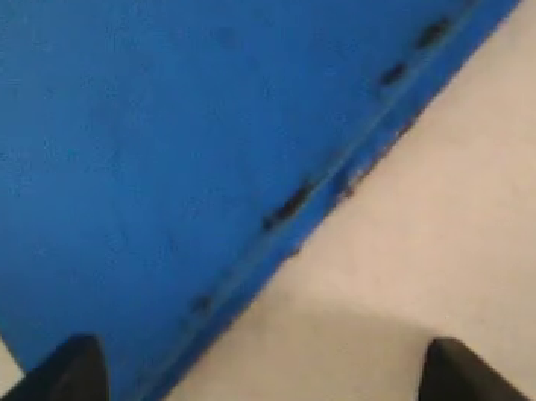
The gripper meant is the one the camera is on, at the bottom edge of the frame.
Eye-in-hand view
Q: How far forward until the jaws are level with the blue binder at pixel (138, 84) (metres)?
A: approximately 0.035m
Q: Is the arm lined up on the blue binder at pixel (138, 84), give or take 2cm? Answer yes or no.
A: no
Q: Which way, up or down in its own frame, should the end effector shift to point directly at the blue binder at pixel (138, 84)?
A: up
